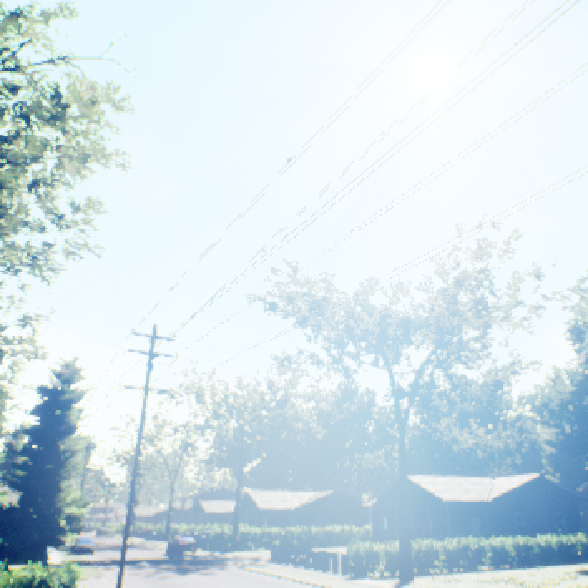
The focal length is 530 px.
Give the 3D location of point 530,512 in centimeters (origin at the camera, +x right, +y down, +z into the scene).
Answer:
(2082, 1905, 4356)

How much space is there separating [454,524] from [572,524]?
10.6 meters

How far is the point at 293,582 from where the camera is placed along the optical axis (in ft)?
98.2

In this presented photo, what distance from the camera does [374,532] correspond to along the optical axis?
5844cm

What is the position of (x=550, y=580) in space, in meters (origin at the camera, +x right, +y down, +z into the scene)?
(14.21, 15.75, 27.27)

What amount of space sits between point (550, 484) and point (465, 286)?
991 inches

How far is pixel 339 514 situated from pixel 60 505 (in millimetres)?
38512

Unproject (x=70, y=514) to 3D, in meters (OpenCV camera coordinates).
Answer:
(-16.87, 17.23, 43.81)

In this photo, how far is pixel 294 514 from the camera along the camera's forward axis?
70622 mm

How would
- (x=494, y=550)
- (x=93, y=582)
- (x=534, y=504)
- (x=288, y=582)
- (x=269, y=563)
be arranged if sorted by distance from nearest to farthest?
1. (x=288, y=582)
2. (x=93, y=582)
3. (x=494, y=550)
4. (x=269, y=563)
5. (x=534, y=504)

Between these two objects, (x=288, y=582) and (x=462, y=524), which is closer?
(x=288, y=582)

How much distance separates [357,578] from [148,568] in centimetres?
1783

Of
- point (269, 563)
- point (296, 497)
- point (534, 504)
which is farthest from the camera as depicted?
point (296, 497)

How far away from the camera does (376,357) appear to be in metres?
39.6

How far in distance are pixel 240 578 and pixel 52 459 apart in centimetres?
2122

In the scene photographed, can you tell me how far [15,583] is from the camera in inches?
740

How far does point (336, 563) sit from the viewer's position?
33.3 metres

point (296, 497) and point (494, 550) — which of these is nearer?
point (494, 550)

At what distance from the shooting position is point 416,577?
30.5 m

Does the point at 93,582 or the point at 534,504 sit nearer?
the point at 93,582

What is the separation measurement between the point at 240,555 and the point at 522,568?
2790cm

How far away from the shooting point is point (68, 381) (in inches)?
1885

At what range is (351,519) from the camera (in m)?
76.1
